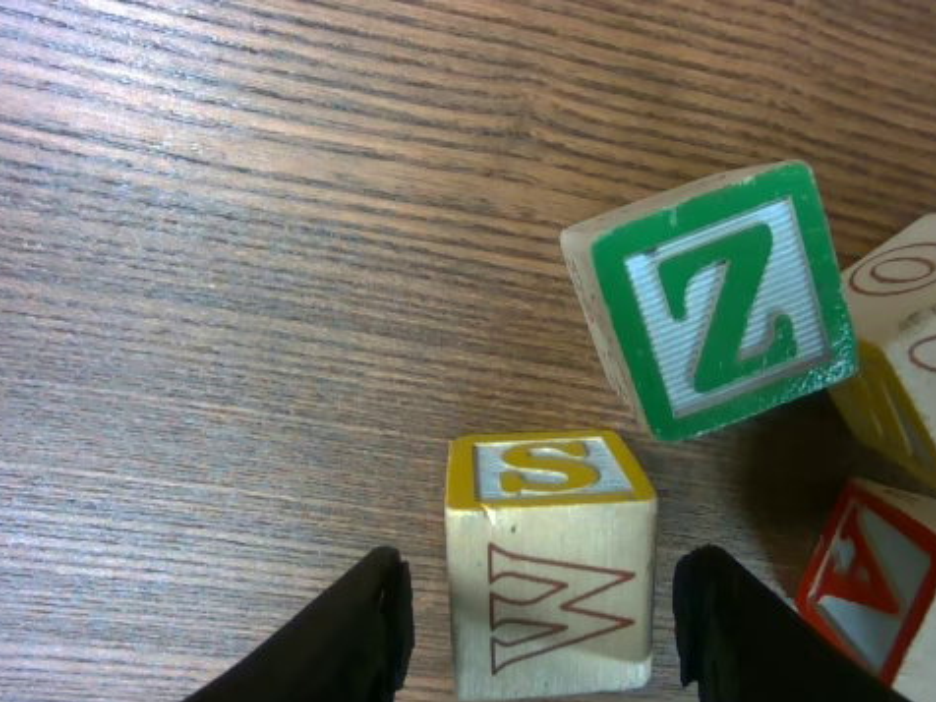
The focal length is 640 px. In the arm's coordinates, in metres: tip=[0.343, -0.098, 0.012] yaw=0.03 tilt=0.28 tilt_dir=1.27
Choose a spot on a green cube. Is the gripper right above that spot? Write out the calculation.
Green cube: at (702, 264)
Going straight down, the gripper lands at: (546, 582)
Error right in the image ~ 0.018 m
Error up in the image ~ 0.047 m
Image right, in the arm's axes = (cos(yaw), sin(yaw)) = (cos(0.03), sin(0.03)) = (1.000, 0.030)
Image up, in the arm's axes = (-sin(yaw), cos(yaw)) = (-0.030, 1.000)
Move = error right * image right + error up * image up = 0.018 * (1.000, 0.030) + 0.047 * (-0.030, 1.000) = (0.017, 0.048) m
Target = tip + move = (0.343, -0.098) + (0.017, 0.048) = (0.360, -0.050) m
Length of the move = sqrt(0.017**2 + 0.048**2) = 0.051 m
Lined up (within 0.02 m)? 0.051 >= 0.02, so no
